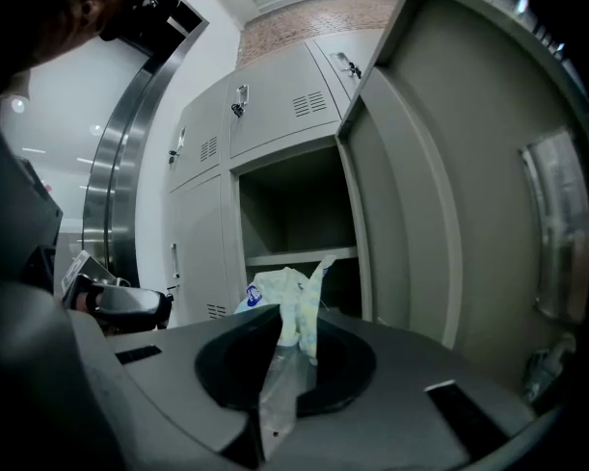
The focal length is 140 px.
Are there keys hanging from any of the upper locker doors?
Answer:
Yes, there are
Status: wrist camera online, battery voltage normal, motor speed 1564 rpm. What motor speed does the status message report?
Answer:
1564 rpm
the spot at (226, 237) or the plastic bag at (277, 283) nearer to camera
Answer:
The plastic bag at (277, 283) is in front.
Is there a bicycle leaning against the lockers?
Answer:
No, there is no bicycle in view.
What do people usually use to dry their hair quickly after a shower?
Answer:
A hair dryer
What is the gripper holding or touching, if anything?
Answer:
It seems to be holding a pale, crinkled plastic package with a blue mark on it.
